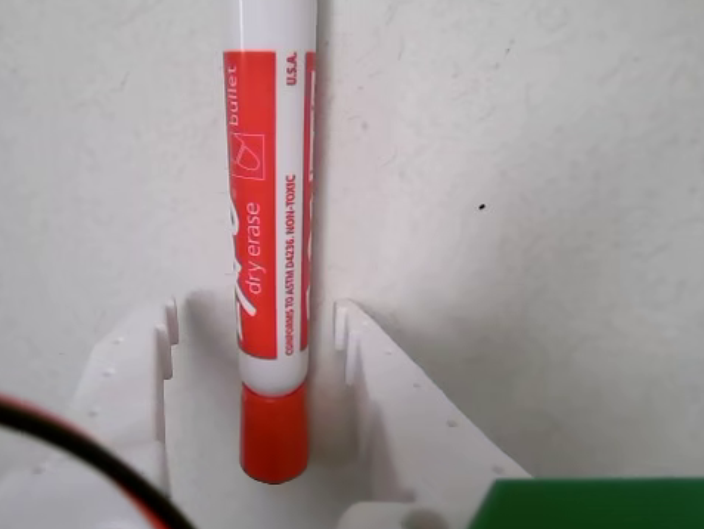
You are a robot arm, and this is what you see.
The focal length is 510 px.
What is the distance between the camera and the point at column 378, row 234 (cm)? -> 14.0 centimetres
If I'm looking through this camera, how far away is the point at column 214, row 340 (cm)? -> 16.0 centimetres
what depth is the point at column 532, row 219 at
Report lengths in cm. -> 13.4 centimetres
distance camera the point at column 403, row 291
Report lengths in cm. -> 14.5 centimetres
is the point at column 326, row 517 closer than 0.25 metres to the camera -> Yes
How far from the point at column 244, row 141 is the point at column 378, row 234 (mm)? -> 46 millimetres
